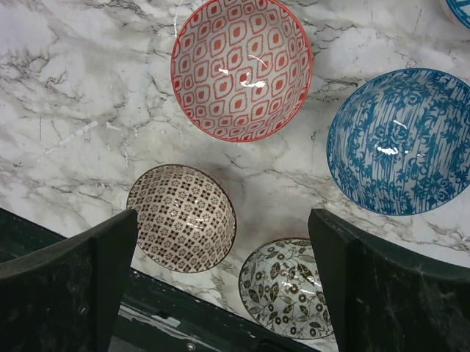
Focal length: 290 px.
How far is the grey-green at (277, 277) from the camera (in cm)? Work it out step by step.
Physical span: about 10.4 cm
Edges: (268, 243), (293, 338)
Span in the image = sqrt((293 - 268)^2 + (338 - 243)^2) = 98 px
Depth = focal length * physical span / span in the image = 290 * 10.4 / 98 = 30.8 cm
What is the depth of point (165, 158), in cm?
33.4
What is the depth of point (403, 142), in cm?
26.9
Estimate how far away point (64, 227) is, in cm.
39.3
